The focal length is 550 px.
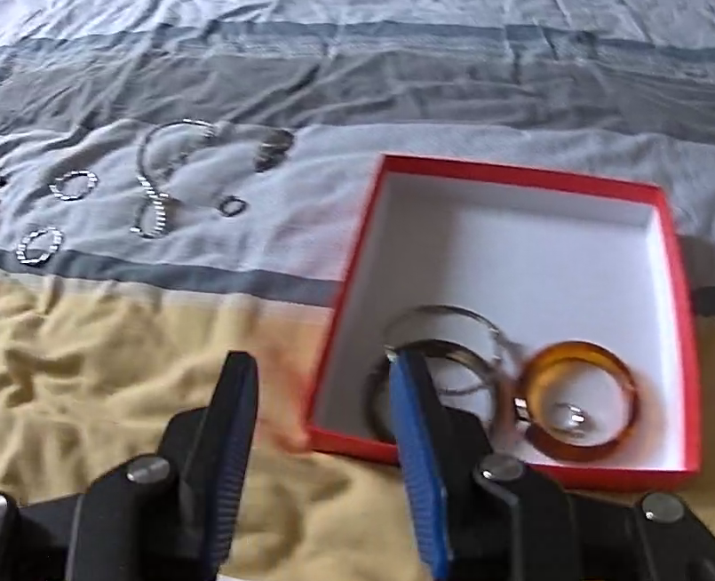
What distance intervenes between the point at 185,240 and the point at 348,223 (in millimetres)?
121

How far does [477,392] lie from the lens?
0.981 feet

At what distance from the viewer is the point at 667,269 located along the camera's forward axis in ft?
1.027

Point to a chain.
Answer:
(153, 203)

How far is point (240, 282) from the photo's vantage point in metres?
0.357

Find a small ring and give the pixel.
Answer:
[231, 205]

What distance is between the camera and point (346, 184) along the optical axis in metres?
0.419

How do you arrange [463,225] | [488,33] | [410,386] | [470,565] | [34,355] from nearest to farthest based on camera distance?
[470,565] → [410,386] → [34,355] → [463,225] → [488,33]

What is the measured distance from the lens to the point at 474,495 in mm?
80

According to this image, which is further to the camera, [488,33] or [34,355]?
[488,33]

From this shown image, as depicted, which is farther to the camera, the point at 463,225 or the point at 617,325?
the point at 463,225

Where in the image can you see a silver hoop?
(444, 337)

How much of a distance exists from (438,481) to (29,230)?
43.1cm

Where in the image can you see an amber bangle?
[577,405]

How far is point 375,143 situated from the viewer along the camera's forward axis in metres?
0.453

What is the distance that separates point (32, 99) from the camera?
0.558m

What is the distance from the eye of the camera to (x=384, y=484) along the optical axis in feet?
0.866

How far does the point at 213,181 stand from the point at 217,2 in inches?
18.24

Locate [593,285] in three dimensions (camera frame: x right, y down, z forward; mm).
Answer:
(157, 0, 339)

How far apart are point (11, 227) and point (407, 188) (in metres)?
0.334

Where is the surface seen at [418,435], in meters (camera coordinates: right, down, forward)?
(0.011, 0.026, 0.096)
